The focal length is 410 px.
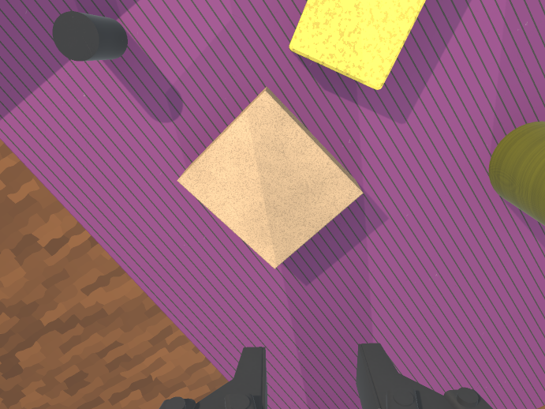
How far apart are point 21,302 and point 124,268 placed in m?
1.214

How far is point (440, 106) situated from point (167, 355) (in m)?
1.340

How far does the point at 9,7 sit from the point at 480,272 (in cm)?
45.0

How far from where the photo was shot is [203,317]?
40.2 centimetres

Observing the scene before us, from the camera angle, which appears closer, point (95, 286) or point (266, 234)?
point (266, 234)

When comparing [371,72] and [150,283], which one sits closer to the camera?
[371,72]

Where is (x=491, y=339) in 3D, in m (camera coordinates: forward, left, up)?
(0.405, -0.218, -0.134)

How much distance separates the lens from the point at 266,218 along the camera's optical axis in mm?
325

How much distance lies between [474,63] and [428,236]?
0.485 ft

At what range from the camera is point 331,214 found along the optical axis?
0.322m

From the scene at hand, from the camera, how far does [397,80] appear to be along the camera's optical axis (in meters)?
0.320

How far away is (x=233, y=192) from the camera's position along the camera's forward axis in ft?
1.041

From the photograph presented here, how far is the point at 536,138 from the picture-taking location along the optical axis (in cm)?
30.1

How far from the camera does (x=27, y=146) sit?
1.129ft

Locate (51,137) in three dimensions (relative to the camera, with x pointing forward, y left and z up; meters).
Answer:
(0.341, 0.184, 0.056)

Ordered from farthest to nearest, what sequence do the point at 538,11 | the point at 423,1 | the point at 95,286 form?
the point at 95,286, the point at 538,11, the point at 423,1

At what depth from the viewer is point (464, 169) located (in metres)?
0.345
